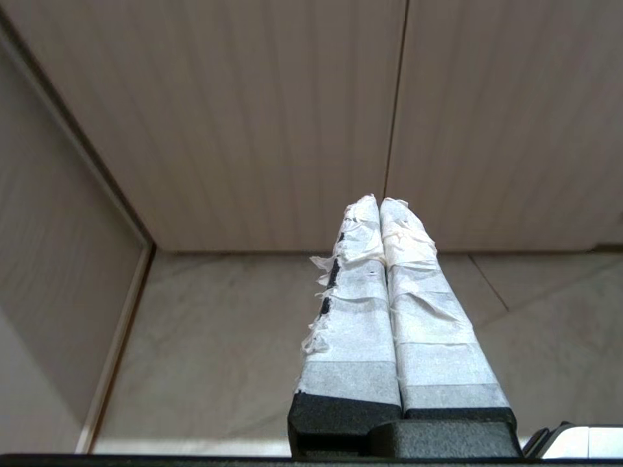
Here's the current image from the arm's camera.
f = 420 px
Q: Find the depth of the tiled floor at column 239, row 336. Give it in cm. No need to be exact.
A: about 78 cm
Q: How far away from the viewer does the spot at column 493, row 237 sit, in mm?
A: about 756 mm
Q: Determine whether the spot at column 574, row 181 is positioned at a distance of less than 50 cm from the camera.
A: no
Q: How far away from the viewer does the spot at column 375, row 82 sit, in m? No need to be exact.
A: about 0.50 m
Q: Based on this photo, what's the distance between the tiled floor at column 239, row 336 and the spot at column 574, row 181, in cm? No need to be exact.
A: about 62 cm
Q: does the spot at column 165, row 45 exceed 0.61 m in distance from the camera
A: no
